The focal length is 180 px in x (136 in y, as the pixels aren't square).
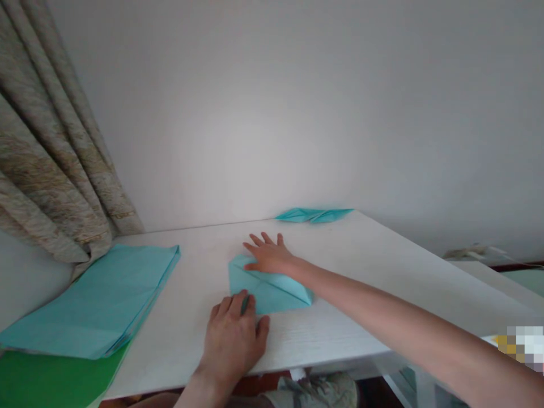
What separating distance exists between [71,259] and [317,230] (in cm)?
66.5

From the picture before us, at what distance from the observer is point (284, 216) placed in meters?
0.679

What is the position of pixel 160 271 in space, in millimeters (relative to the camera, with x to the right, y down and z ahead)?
(-275, 221, 398)

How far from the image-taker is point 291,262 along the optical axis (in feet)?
1.246

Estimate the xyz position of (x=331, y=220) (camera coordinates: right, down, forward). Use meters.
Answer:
(0.199, 0.073, 0.668)

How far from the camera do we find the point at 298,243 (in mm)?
539

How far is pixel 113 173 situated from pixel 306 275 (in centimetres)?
56.5

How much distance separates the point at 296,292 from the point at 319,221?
0.344 m

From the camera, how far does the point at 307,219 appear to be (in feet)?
2.179

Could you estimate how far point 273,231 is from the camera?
0.595 m

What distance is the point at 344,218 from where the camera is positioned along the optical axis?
0.681 meters

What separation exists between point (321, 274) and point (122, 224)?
604 mm

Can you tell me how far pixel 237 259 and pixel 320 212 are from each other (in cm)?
37.8

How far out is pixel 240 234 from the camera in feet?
1.937

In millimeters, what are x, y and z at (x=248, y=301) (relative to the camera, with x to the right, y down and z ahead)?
(-48, 250, 351)

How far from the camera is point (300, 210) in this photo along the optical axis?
699 millimetres

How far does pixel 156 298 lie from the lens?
347mm

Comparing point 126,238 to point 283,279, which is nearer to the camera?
point 283,279

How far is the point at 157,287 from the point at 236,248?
225 mm
